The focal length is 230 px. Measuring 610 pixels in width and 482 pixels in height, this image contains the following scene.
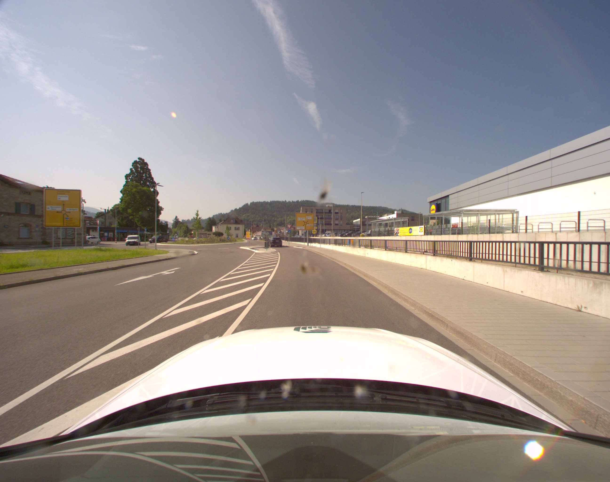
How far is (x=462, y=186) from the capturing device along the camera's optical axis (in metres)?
29.8

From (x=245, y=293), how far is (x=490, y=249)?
18.5 m

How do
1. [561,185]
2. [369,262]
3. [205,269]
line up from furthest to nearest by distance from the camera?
1. [561,185]
2. [369,262]
3. [205,269]

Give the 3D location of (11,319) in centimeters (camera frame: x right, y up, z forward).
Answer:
(-594, -158, 456)

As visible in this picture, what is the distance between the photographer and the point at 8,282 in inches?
318

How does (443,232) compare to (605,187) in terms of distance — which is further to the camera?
(443,232)

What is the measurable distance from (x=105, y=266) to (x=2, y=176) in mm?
42212

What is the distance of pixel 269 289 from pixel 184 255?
19.0 m

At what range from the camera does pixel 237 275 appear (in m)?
10.0

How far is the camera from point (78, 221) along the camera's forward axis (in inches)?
865

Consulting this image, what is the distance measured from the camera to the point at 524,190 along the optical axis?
20714 mm

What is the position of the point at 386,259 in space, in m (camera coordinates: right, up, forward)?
(4.98, -1.24, 14.67)

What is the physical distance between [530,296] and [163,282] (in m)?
11.1

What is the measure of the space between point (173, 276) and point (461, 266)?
11.3 metres

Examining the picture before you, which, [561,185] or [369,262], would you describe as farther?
[561,185]

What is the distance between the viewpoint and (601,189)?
49.6 feet

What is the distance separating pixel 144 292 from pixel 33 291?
398 centimetres

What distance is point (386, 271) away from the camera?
9.79 metres

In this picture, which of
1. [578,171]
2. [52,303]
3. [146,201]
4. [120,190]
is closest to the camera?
[52,303]

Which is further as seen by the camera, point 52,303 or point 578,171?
point 578,171

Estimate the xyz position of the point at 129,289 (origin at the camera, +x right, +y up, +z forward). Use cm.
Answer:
(-578, -157, 735)

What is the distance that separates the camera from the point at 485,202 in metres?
26.0

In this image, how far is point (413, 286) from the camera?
6671 millimetres
